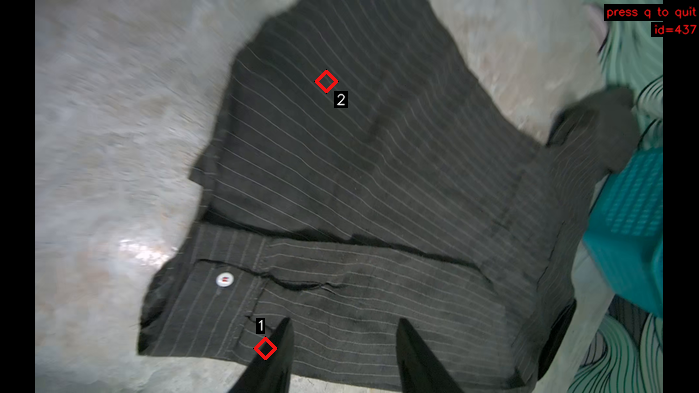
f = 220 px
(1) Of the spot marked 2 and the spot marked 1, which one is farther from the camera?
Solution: The spot marked 2
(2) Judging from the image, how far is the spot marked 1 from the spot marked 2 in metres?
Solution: Around 0.192 m
